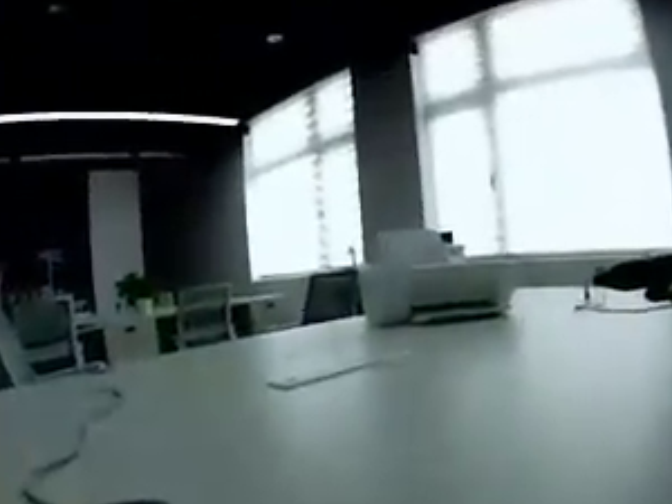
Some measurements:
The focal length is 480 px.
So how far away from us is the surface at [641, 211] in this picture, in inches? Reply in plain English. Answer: The camera is separated from the surface at [641, 211] by 90.2 in.
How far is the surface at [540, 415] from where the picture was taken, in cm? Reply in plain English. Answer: Measured from the camera, the surface at [540, 415] is 39.8 cm away.
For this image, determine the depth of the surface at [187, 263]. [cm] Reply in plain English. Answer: In camera coordinates, the surface at [187, 263] has a depth of 561.6 cm.
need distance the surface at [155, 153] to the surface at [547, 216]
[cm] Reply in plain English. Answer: In the real scene, the surface at [155, 153] and the surface at [547, 216] are separated by 452.0 cm, point to point.
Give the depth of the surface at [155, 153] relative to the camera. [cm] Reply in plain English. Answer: The surface at [155, 153] lies at roughly 540.0 cm from the camera.
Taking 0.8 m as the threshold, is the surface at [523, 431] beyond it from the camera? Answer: No.
